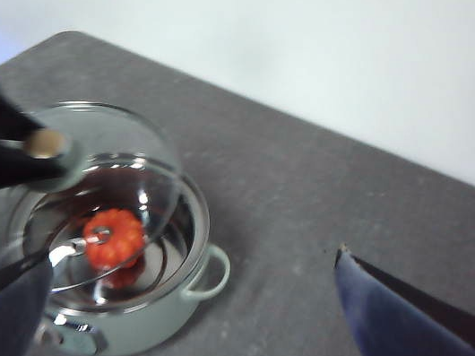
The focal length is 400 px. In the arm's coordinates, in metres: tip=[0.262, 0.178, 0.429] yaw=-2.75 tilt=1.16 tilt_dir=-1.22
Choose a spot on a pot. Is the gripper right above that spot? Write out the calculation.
Pot: at (157, 322)
Where the gripper would land: below the image
Offset right in the image ≈ -0.011 m
Offset up in the image ≈ 0.132 m
Image right, in the arm's axes = (cos(yaw), sin(yaw)) = (cos(-2.75), sin(-2.75)) = (-0.924, -0.382)
Image up, in the arm's axes = (-sin(yaw), cos(yaw)) = (0.382, -0.924)
Move = offset right × image right + offset up × image up = -0.011 × (-0.924, -0.382) + 0.132 × (0.382, -0.924) = (0.061, -0.118) m
Goal = tip + move = (0.262, 0.178) + (0.061, -0.118) = (0.323, 0.060) m
Distance to move = √(0.061² + (-0.118)²) = 0.133 m
Lined up (within 0.02 m)? 0.133 ≥ 0.02, so no
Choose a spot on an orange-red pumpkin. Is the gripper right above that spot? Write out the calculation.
Orange-red pumpkin: at (115, 239)
Where the gripper would land: below the image
Offset right in the image ≈ -0.071 m
Offset up in the image ≈ 0.229 m
Image right, in the arm's axes = (cos(yaw), sin(yaw)) = (cos(-2.75), sin(-2.75)) = (-0.924, -0.382)
Image up, in the arm's axes = (-sin(yaw), cos(yaw)) = (0.382, -0.924)
Move = offset right × image right + offset up × image up = -0.071 × (-0.924, -0.382) + 0.229 × (0.382, -0.924) = (0.153, -0.184) m
Goal = tip + move = (0.262, 0.178) + (0.153, -0.184) = (0.415, -0.006) m
Distance to move = √(0.153² + (-0.184)²) = 0.239 m
Lined up (within 0.02 m)? 0.239 ≥ 0.02, so no
